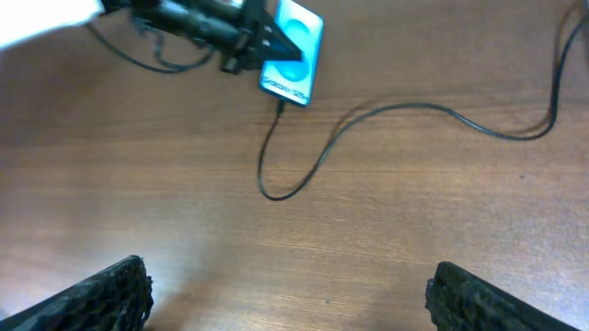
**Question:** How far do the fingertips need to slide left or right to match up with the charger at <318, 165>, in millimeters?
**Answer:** Right 35 mm

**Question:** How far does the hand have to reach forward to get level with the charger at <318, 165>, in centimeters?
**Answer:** Roughly 29.9 cm

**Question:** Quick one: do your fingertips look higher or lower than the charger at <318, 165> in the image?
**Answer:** Lower

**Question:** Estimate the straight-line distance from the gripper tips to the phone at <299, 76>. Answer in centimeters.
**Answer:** Roughly 35.8 cm

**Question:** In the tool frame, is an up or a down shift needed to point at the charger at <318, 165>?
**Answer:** Down

